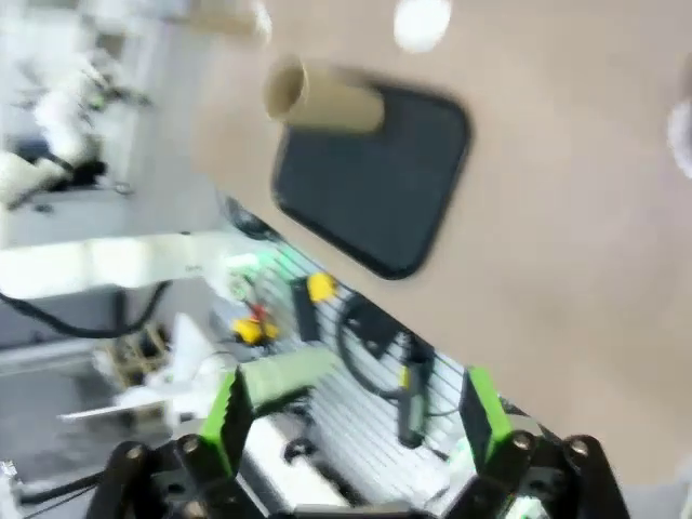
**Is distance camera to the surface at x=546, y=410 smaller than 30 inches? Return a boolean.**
True

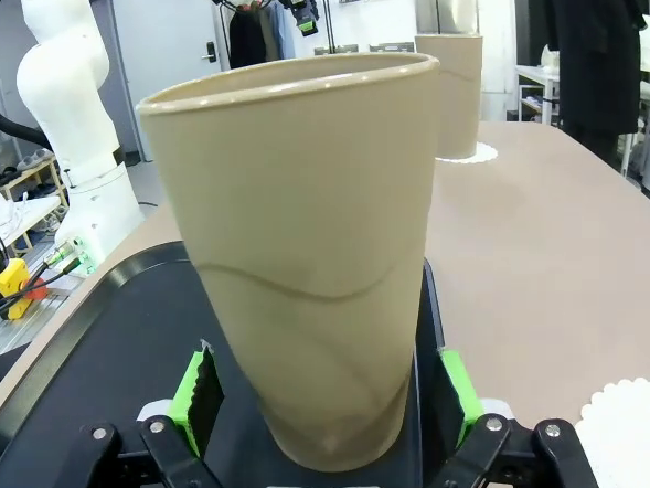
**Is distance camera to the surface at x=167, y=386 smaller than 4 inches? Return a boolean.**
False

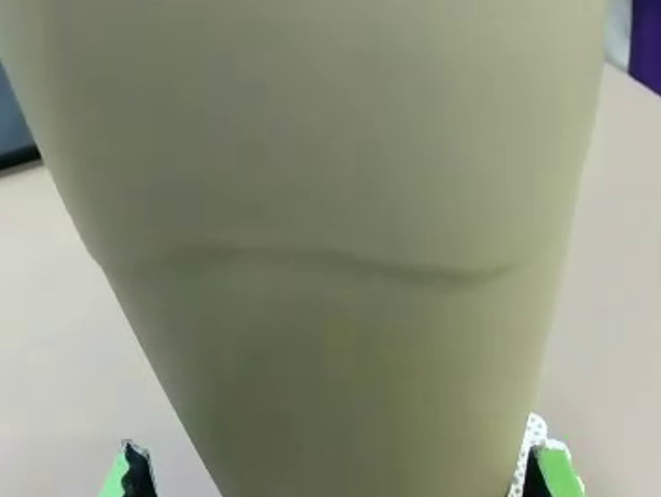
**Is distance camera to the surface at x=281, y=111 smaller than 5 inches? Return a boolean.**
True

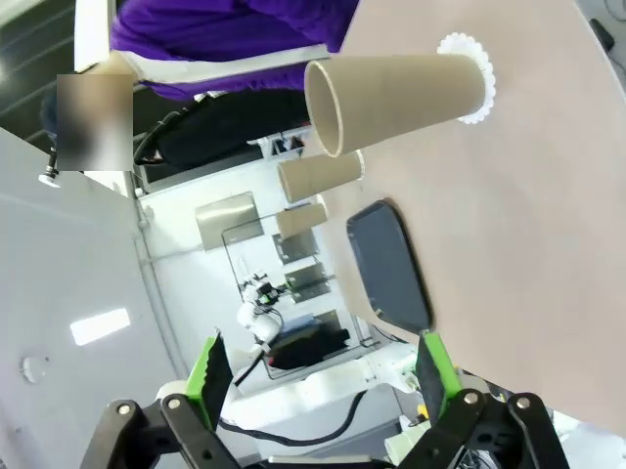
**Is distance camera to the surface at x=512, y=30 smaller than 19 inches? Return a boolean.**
True

